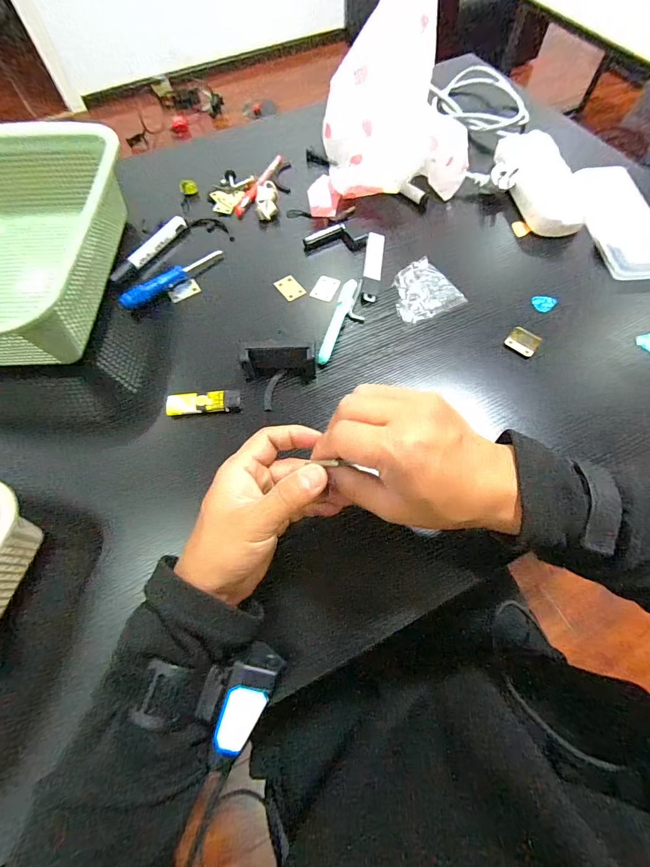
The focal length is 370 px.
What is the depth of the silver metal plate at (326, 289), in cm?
47.3
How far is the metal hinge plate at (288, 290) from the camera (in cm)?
47.4
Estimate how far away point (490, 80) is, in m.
0.605
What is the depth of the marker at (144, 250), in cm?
49.9
